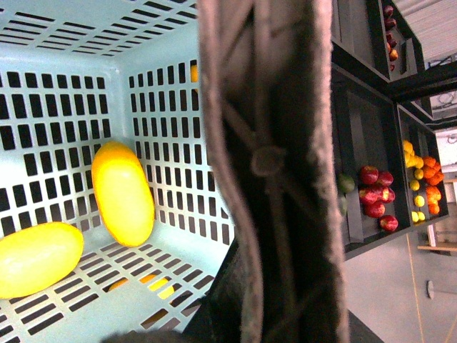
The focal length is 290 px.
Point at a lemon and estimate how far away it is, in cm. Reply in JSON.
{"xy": [36, 258], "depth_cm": 23.7}
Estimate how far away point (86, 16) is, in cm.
19.9
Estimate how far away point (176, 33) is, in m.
0.25
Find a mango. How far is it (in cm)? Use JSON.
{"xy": [122, 193], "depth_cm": 28.0}
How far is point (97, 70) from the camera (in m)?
0.30
